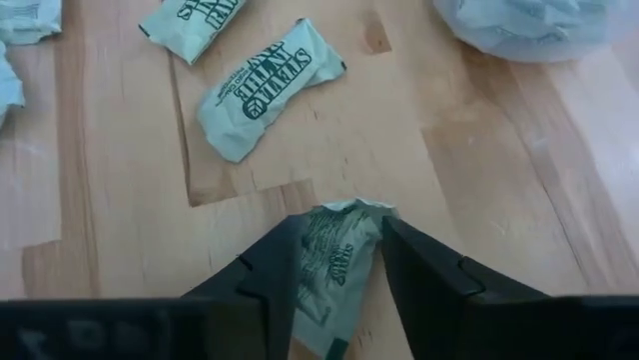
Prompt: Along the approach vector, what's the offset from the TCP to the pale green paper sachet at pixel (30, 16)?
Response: approximately 1.7 inches

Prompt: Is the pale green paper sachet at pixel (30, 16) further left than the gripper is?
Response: yes

